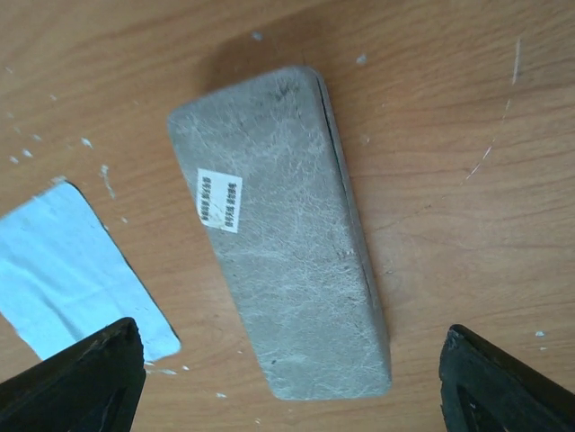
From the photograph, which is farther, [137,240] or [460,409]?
[137,240]

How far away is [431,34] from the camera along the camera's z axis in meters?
0.142

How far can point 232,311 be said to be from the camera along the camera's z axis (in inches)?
8.64

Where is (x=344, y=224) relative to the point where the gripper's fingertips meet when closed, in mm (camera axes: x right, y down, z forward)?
(22, -28, 49)

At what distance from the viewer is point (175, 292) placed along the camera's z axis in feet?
0.737

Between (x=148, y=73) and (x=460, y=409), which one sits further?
(x=148, y=73)

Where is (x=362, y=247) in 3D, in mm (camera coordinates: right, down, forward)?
(35, 16, 164)

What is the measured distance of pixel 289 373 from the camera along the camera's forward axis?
180 mm

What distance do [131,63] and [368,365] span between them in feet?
0.620

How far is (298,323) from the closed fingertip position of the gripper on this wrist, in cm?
7.4

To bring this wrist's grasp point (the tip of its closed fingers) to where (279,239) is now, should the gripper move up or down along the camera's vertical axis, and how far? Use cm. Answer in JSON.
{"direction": "up", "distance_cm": 2.2}

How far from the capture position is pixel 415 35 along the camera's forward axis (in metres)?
0.144

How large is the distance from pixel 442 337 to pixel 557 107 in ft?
0.410

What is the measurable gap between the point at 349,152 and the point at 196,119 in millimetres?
71

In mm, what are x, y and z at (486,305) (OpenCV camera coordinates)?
(103, 47, 180)

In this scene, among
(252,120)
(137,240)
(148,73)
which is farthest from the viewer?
(137,240)

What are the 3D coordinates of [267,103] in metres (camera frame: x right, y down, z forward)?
(-0.008, -0.042, 0.133)

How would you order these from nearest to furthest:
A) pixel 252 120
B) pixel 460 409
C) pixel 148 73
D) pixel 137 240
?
pixel 460 409 → pixel 252 120 → pixel 148 73 → pixel 137 240

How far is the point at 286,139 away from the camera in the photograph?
136mm

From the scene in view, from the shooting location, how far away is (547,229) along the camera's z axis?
160 millimetres

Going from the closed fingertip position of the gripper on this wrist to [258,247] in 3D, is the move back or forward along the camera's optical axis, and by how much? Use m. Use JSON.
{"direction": "forward", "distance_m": 0.061}

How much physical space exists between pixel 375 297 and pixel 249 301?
0.063m

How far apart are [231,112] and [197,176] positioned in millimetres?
32

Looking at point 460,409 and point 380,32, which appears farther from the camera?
point 380,32

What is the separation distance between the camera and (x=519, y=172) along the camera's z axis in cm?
15.4

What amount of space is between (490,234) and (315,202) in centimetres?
9.0

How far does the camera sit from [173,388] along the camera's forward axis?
0.260 metres
